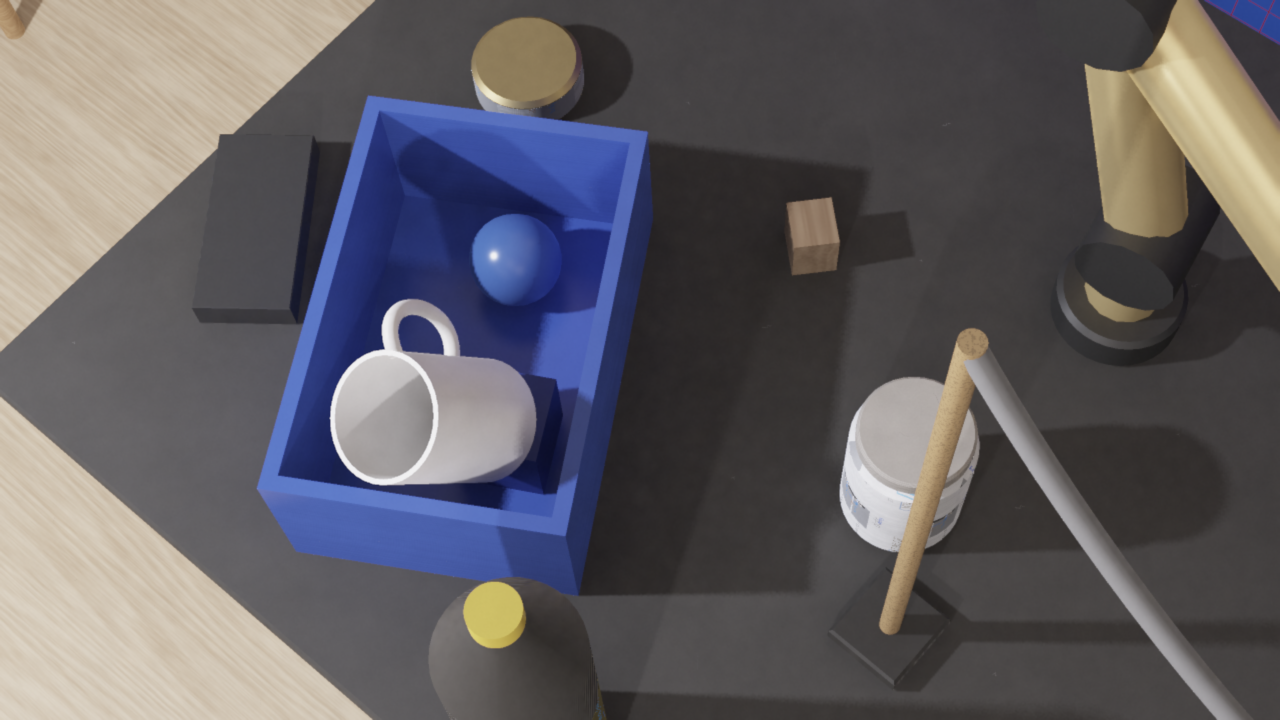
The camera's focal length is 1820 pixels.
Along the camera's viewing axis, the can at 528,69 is 1.4 metres out.
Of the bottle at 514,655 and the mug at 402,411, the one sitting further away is the mug.
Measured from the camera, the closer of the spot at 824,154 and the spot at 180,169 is the spot at 824,154.
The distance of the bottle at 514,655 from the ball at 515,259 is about 0.4 metres.
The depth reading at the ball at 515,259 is 1.3 metres.
